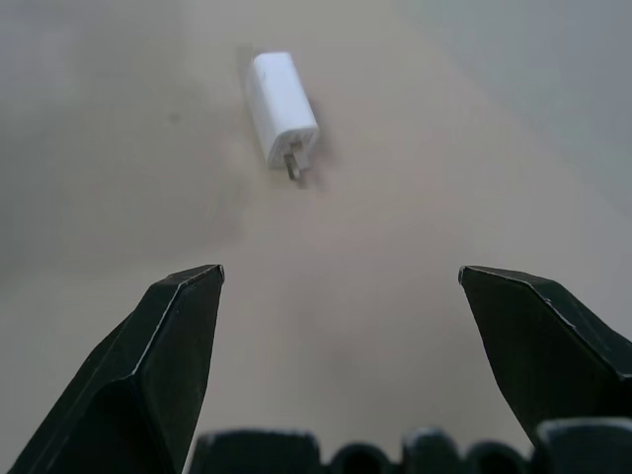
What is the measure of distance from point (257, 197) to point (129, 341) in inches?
6.42

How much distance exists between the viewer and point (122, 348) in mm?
62

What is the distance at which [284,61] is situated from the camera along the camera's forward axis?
0.21 m

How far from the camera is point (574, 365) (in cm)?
6.4

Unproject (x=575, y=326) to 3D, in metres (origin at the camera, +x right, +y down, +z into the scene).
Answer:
(0.044, 0.015, 0.065)

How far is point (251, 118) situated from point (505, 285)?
0.625 ft

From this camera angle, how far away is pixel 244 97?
239 millimetres

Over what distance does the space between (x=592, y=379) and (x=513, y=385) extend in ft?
0.07

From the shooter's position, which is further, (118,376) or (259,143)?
(259,143)

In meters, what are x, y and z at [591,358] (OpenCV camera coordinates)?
(0.044, 0.019, 0.060)

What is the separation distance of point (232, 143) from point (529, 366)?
0.634 feet

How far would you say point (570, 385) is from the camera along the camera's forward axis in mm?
64

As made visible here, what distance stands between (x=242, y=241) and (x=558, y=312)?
0.16m

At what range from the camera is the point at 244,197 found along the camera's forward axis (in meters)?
0.22

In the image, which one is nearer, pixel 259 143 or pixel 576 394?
pixel 576 394

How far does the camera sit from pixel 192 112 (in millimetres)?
225

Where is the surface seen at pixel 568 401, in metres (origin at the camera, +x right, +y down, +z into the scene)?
(0.044, 0.028, 0.065)

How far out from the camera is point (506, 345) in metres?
0.08

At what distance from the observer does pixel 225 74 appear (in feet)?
0.79
